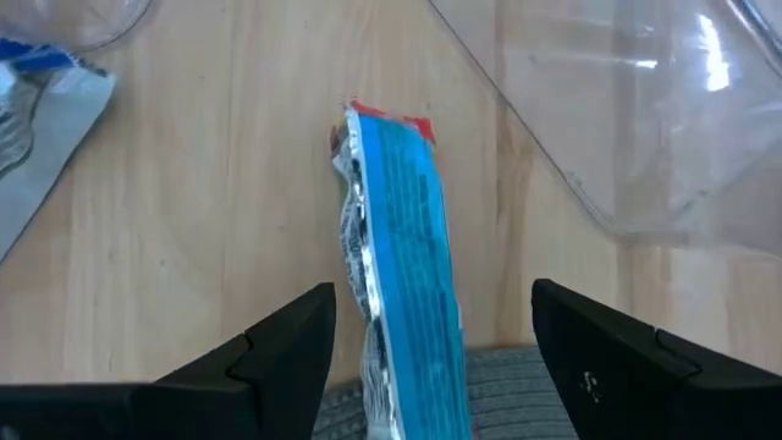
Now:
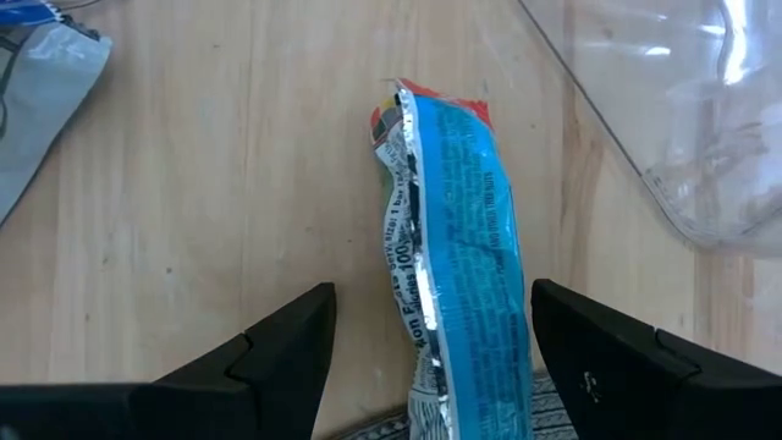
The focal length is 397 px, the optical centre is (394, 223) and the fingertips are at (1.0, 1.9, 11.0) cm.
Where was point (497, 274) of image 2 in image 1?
[430, 259]
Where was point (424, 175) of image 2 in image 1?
[367, 180]
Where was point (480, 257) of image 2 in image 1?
[416, 245]
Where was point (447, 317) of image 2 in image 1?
[388, 295]
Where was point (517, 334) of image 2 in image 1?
[446, 308]
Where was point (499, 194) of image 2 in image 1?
[431, 194]
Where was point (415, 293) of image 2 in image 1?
[363, 277]
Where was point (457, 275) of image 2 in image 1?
[397, 261]
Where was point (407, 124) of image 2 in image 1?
[352, 138]
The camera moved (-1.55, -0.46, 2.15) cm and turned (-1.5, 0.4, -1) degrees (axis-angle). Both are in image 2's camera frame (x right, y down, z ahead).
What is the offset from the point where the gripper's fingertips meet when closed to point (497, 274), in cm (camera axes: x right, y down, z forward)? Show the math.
Same point in image 1: (430, 259)
Lens distortion: small
Corrected for the turn = (430, 259) rotated by (1.5, -0.4, 1) degrees = (427, 249)
Parallax in x = 427 - 497 = -70 px
Pixels from centre = 427 - 394 = 33 px
Depth = (focal length × move right - pixels from centre × move ahead) / parallax = (397 × (-1.55) - 33 × 2.15) / (-70) = (-615.35 - 70.95) / (-70) = -686.3 / (-70) = 9.8 cm
Right of the camera = (x - centre x) × depth / focal length = (497 - 394) × 9.8 / 397 = 2.5 cm
Down from the camera = (y - centre y) × depth / focal length = (274 - 223) × 9.8 / 397 = 1.3 cm
Offset = (right, down, depth) - fingertips = (2.5, 1.3, 9.8) - (1.0, 1.9, 11.0) = (1.5, -0.6, -1.2) cm
Would closing now pinch that exact spot? maybe
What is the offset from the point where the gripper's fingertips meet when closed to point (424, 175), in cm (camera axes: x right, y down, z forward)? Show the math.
Same point in image 1: (367, 180)
Lens distortion: small
Corrected for the turn = (367, 180) rotated by (1.5, -0.4, 1) degrees = (365, 169)
Parallax in x = 365 - 424 = -59 px
Pixels from centre = 365 - 394 = -29 px
Depth = (focal length × move right - pixels from centre × move ahead) / parallax = (397 × (-1.55) - (-29) × 2.15) / (-59) = (-615.35 - (-62.35)) / (-59) = -553 / (-59) = 9.4 cm
Right of the camera = (x - centre x) × depth / focal length = (424 - 394) × 9.4 / 397 = 0.7 cm
Down from the camera = (y - centre y) × depth / focal length = (175 - 223) × 9.4 / 397 = -1.1 cm
Offset = (right, down, depth) - fingertips = (0.7, -1.1, 9.4) - (1.0, 1.9, 11.0) = (-0.3, -3.0, -1.6) cm
Would closing now pinch that exact spot? no
